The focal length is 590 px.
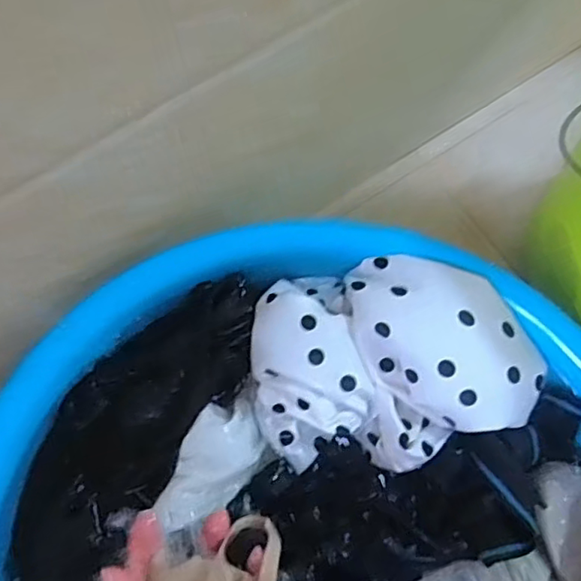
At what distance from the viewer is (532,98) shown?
2.163 feet

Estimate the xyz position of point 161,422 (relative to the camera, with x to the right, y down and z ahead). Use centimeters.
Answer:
(-9.3, 9.6, 42.9)

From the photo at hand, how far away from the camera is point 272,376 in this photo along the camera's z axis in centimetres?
43.1

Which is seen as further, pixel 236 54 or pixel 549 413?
pixel 549 413

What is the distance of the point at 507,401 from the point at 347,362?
11.3 centimetres

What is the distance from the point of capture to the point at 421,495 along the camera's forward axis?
0.410m

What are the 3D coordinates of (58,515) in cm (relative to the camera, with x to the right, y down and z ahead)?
(-16.0, 15.5, 40.8)

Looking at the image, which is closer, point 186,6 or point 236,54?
point 186,6

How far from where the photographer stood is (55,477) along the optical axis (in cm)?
41.8

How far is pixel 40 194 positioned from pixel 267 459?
0.773ft

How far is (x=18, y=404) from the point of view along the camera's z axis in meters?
0.422

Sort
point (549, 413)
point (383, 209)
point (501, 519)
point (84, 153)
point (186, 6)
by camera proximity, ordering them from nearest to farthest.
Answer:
point (186, 6)
point (84, 153)
point (501, 519)
point (549, 413)
point (383, 209)

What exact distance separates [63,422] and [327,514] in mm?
201

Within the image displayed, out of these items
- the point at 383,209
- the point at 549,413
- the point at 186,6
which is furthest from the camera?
the point at 383,209

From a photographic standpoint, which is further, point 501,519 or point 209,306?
point 209,306

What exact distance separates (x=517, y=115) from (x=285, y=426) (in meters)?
0.460

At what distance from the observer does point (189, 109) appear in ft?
1.202

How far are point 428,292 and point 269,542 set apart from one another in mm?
196

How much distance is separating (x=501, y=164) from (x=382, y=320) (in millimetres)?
344

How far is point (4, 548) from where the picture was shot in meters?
0.409

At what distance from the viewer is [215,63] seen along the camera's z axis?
1.129 ft

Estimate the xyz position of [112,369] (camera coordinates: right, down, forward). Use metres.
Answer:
(-0.131, 0.059, 0.438)

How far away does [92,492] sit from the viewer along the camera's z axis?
0.415 metres
